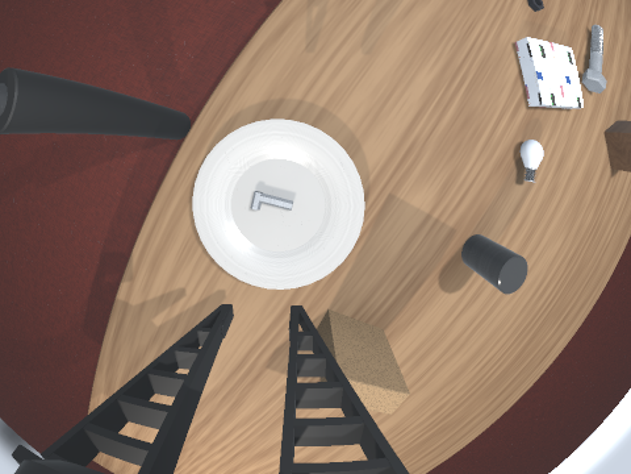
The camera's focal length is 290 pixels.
**Question:** does the box at column 364, row 361 sit further than 12 centimeters away from the lens
(yes/no)
**Answer:** Yes.

**Question:** distance from camera to the cylinder at column 494, row 263? Report lengths in cm. Roughly is fine.
**Answer:** 21

**Question:** How far is the box at column 364, row 361 located from the bulb at column 531, row 157? Report lengths in cm. Roughly is fine.
**Answer:** 25

**Question:** depth from camera for the hex key at column 270, row 200
Report lengths in cm. Roughly is fine.
**Answer:** 23

**Question:** I need to know which of the plate at column 271, row 229 and the spot at pixel column 201, row 4 is farther from the camera.
**Answer:** spot at pixel column 201, row 4

